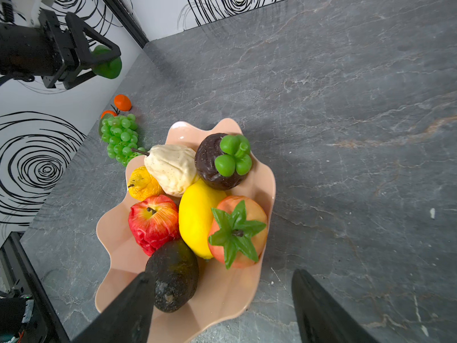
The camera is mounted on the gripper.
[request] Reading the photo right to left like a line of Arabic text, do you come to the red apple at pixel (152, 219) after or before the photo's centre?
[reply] After.
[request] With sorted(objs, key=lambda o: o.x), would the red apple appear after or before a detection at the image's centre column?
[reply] Before.
